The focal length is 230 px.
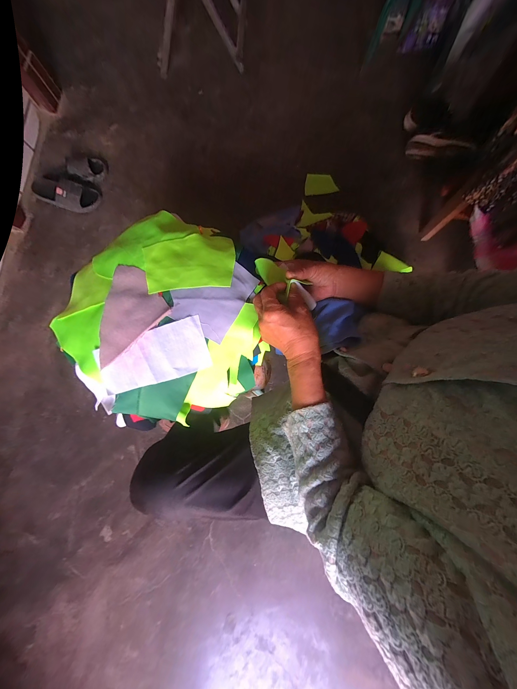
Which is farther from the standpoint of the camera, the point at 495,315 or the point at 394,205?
the point at 394,205

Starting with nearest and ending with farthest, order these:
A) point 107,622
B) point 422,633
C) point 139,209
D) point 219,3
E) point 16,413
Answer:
point 422,633 < point 107,622 < point 16,413 < point 139,209 < point 219,3

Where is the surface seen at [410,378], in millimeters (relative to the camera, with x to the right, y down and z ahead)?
(150, 34, 231)

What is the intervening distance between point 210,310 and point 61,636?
1001mm

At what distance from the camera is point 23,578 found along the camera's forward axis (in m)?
0.685

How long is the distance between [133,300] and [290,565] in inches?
33.55

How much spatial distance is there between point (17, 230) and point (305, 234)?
1187mm

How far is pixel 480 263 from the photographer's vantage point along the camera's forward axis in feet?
2.079

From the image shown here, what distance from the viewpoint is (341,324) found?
39.3 centimetres

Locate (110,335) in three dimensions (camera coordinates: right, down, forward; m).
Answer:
(-0.220, -0.013, 0.347)

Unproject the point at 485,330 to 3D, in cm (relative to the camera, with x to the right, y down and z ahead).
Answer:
(21.1, -1.3, 21.6)

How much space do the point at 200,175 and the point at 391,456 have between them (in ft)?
4.775

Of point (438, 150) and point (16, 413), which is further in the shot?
point (438, 150)

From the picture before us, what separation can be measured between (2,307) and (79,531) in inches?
33.34

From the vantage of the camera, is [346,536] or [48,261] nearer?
[346,536]

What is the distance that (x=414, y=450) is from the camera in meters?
0.203

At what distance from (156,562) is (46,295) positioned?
1011 millimetres

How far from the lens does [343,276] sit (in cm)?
39.1

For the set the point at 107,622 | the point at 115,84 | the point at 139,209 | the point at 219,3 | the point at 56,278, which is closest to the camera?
the point at 107,622

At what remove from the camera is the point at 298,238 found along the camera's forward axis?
2.867 feet

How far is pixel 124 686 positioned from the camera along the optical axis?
607 millimetres

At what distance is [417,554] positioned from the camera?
0.159m

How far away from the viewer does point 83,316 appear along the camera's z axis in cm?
36.1
